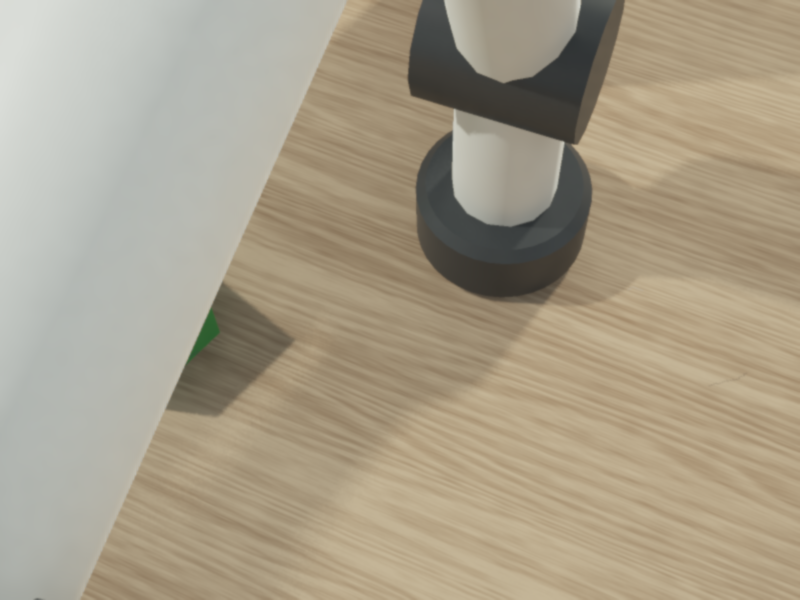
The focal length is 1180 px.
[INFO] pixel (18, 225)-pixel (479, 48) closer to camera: pixel (18, 225)
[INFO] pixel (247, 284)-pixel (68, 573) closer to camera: pixel (68, 573)
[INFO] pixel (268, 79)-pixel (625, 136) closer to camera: pixel (268, 79)
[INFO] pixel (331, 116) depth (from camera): 536 millimetres
